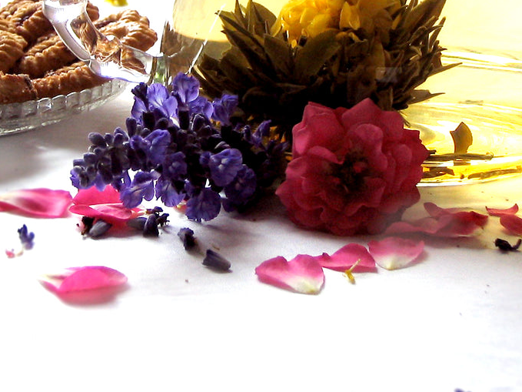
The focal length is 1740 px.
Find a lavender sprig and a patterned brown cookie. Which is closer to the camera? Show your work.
Lavender sprig: at (183, 153), depth ≈ 51.2 cm
Patterned brown cookie: at (63, 56), depth ≈ 61.4 cm
Compare the depths: 51.2 < 61.4
Answer: lavender sprig
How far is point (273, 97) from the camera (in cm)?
53.7
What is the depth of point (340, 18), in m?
0.532
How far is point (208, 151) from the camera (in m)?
0.518
